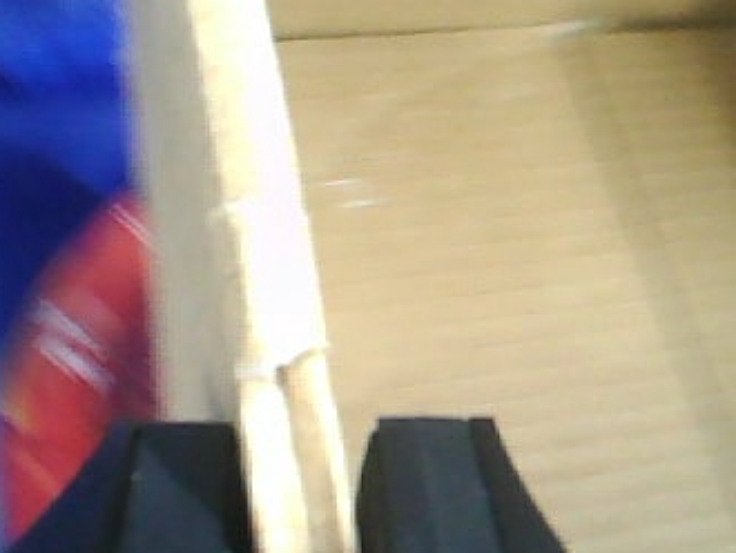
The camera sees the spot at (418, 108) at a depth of 354 millimeters.
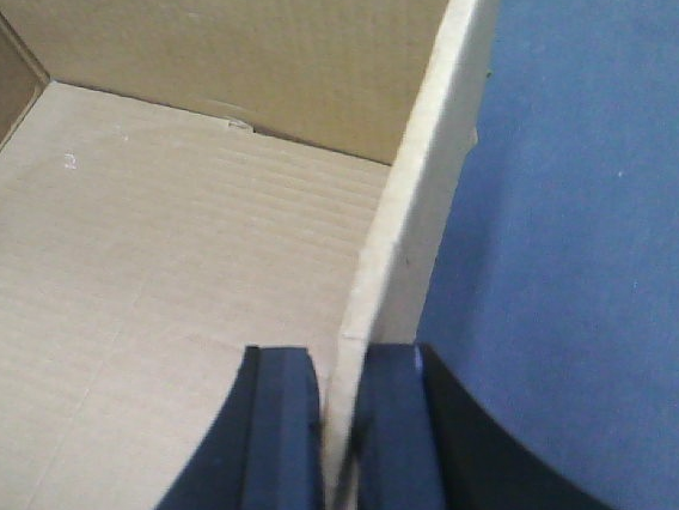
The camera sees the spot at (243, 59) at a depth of 301 millimeters.
